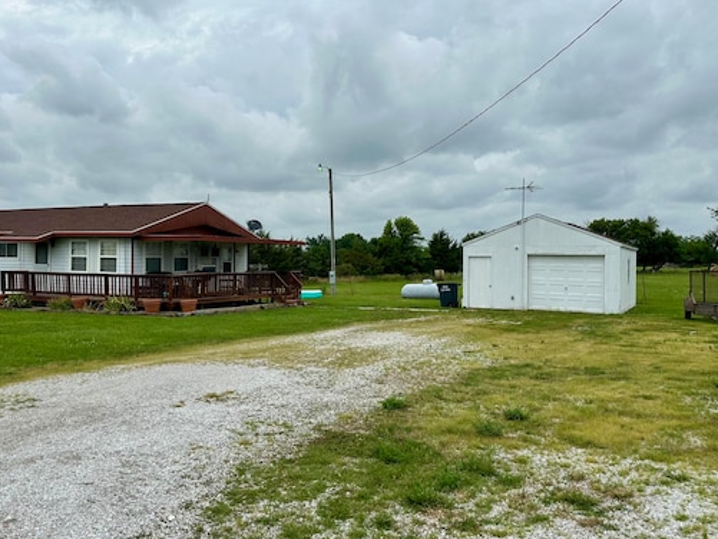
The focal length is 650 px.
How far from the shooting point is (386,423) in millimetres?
6561

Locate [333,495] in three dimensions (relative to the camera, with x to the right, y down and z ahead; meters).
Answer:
(-0.18, 1.58, 4.57)

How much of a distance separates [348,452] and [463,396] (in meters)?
2.67

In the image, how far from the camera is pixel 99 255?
2226 cm

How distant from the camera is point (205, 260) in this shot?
24.3m

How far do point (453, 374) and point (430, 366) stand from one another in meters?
0.78

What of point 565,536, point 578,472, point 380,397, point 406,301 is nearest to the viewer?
point 565,536

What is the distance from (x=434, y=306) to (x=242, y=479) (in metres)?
19.8

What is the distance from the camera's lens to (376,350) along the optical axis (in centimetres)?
1194

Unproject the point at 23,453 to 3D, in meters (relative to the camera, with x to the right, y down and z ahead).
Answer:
(-2.84, 1.56, 5.41)

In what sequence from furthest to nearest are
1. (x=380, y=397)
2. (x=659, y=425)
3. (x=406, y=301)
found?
(x=406, y=301)
(x=380, y=397)
(x=659, y=425)

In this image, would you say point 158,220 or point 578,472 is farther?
point 158,220

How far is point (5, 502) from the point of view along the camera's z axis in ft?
14.2

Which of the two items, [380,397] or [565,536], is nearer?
[565,536]

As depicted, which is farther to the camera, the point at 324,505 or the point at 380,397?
the point at 380,397

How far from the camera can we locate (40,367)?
998 centimetres

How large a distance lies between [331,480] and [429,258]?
171 feet

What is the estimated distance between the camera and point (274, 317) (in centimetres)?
1915

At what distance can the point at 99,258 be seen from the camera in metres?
22.3

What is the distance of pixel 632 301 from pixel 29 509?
2308cm

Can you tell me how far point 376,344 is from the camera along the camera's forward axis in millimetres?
12766

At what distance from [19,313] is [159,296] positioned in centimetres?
433

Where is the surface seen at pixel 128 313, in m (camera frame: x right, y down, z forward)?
(-7.19, 1.36, 19.93)
